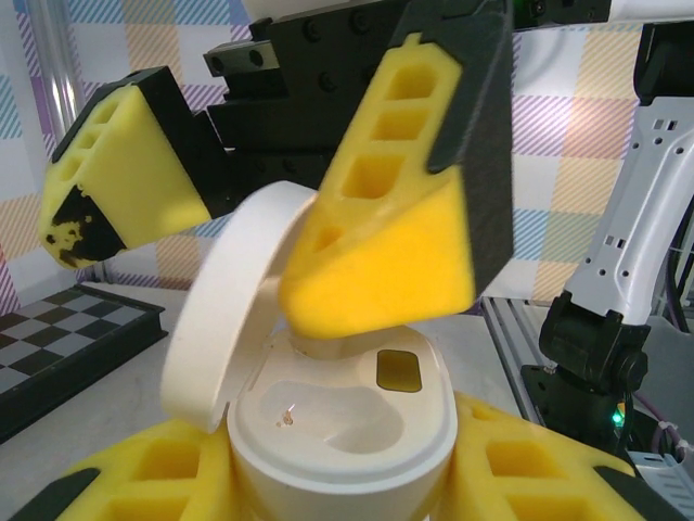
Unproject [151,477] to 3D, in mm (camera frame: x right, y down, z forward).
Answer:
(-33, 37, 73)

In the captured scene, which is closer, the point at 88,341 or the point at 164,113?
the point at 164,113

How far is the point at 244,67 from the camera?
15.4cm

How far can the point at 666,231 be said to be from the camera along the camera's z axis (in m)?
0.360

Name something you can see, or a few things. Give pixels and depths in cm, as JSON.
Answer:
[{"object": "open case", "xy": [342, 429], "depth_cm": 7.5}]

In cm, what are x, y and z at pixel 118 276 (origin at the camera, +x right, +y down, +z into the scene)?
(-44.5, 2.9, 84.8)

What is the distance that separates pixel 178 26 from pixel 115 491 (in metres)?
0.762

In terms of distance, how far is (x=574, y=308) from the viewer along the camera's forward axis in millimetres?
407

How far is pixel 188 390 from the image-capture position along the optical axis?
65mm

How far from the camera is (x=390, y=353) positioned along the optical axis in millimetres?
88

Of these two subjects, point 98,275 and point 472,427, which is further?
point 98,275

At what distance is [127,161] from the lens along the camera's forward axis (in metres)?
0.144

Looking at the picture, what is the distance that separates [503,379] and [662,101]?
1.138ft

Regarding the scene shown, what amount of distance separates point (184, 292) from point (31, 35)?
1.528 feet

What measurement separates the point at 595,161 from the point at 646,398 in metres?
0.357

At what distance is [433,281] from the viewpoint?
0.254 feet

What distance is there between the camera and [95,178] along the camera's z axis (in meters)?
0.136

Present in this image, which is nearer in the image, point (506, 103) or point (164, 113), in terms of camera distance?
point (506, 103)
